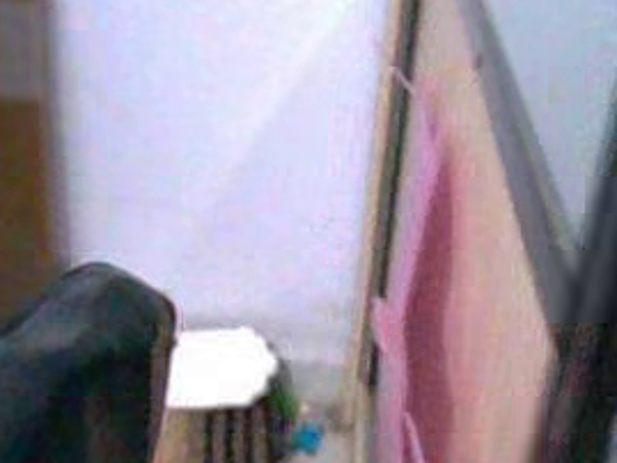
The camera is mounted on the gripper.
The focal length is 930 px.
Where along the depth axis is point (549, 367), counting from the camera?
25.0 cm.
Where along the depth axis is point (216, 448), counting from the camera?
109.0 cm.
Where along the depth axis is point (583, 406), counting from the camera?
22.0 cm.
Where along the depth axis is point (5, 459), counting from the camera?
6.4 cm.
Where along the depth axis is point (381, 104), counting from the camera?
107.1 cm.
